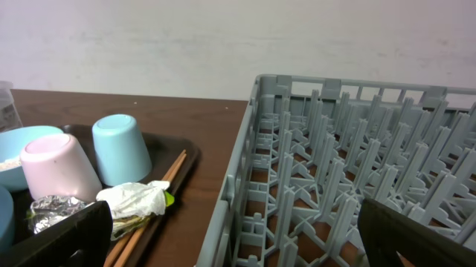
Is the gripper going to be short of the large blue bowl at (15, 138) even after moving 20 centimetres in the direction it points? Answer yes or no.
yes
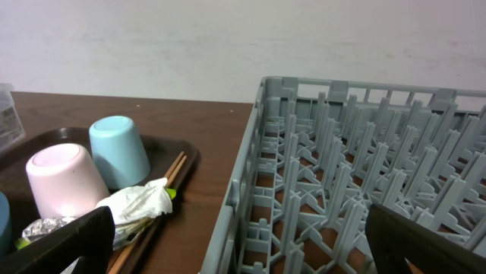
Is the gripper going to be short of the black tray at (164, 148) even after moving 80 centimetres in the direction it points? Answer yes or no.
no
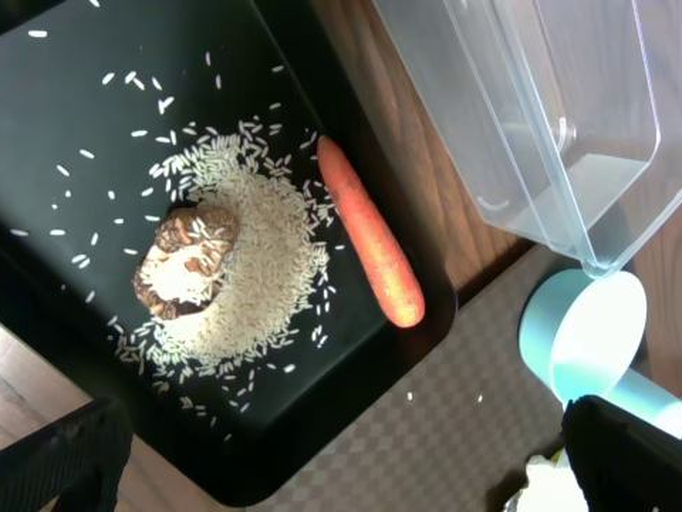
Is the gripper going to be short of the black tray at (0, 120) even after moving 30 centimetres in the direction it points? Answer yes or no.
no
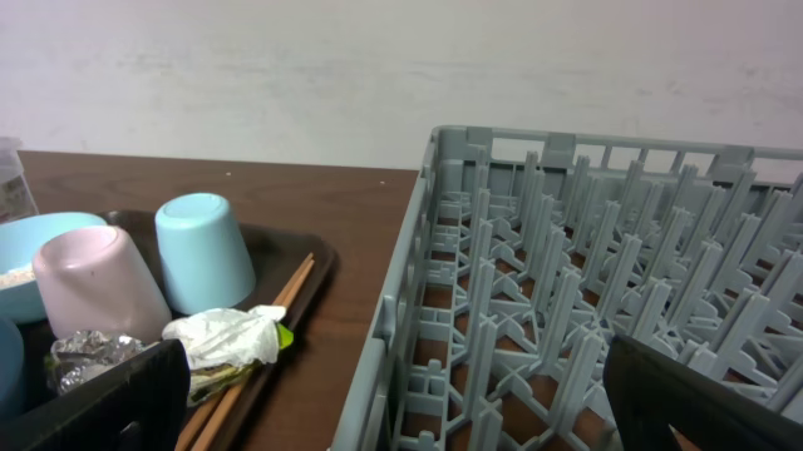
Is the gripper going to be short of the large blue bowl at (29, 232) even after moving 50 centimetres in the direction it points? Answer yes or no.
no
